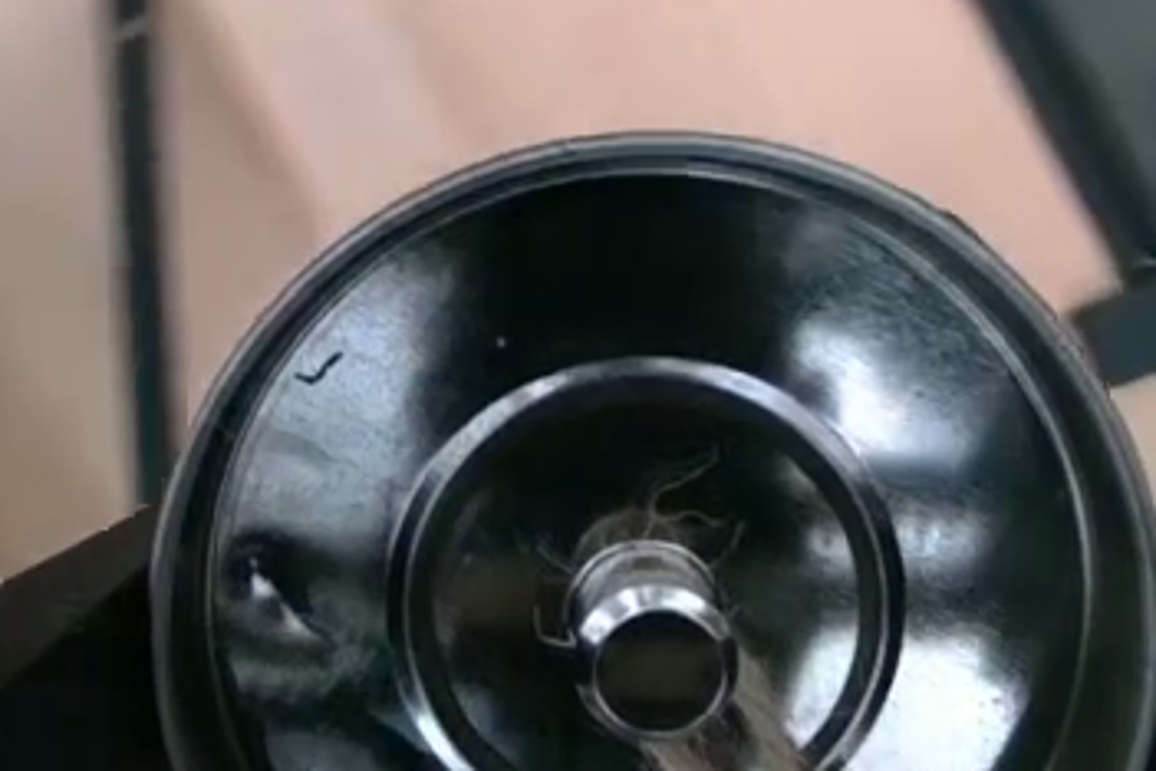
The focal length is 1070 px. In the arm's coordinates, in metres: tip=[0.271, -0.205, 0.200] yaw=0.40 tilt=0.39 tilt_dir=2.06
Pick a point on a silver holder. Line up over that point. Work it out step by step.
Silver holder: pixel (653, 548)
Where the gripper would land: (637, 529)
Error right in the picture ~ 0.000 m
Error up in the picture ~ 0.002 m
Picture right, in the arm's axes = (cos(yaw), sin(yaw)) = (cos(0.40), sin(0.40)) = (0.921, 0.389)
Picture up, in the arm's axes = (-sin(yaw), cos(yaw)) = (-0.389, 0.921)
Move = error right * picture right + error up * picture up = 0.000 * (0.921, 0.389) + 0.002 * (-0.389, 0.921) = (-0.001, 0.002) m
Goal = tip + move = (0.271, -0.205) + (-0.001, 0.002) = (0.270, -0.203) m
Length of the move = sqrt((-0.001)**2 + 0.002**2) = 0.002 m
Already lined up (within 0.02 m)? 0.002 < 0.02, so yes
